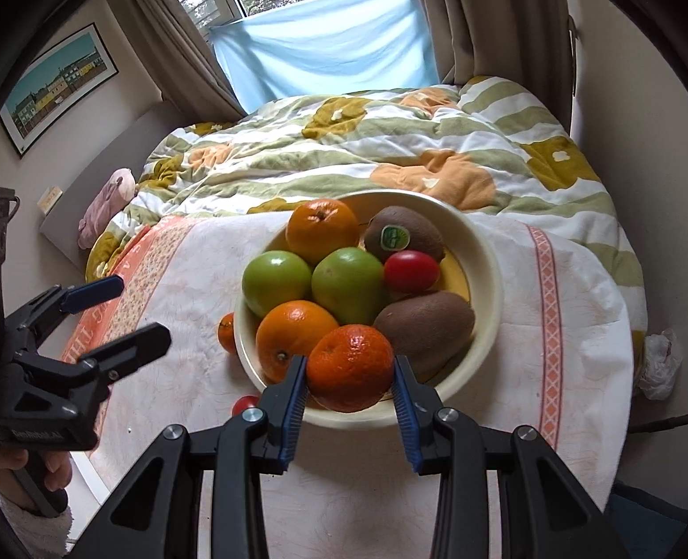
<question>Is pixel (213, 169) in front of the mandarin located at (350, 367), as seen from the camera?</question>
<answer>No.</answer>
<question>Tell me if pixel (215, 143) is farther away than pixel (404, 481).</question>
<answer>Yes.</answer>
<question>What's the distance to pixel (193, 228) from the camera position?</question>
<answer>14.7 inches.</answer>
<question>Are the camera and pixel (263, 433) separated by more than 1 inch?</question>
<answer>Yes.</answer>
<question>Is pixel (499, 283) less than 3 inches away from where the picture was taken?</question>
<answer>No.</answer>
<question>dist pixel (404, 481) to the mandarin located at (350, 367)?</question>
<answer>4.2 inches.</answer>
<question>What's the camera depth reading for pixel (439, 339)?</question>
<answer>5.7 inches.</answer>
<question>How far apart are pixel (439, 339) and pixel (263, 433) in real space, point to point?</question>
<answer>4.3 inches.</answer>
